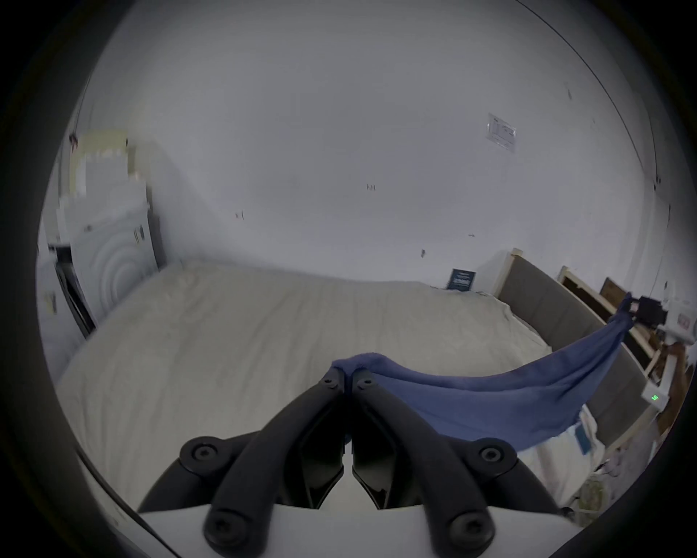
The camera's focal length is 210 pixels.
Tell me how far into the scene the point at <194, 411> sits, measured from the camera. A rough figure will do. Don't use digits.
Thirty-four centimetres.
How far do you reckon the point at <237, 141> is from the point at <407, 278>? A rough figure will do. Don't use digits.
One hundred fifteen centimetres.
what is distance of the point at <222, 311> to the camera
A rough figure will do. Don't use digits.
Sixty-seven centimetres.
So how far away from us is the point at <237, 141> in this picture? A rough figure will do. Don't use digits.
Seventy-six centimetres.
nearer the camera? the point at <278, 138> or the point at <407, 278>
The point at <278, 138>.
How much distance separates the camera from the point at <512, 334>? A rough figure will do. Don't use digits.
Seventy-five centimetres.
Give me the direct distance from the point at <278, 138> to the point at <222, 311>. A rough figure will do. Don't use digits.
Seventy-nine centimetres.
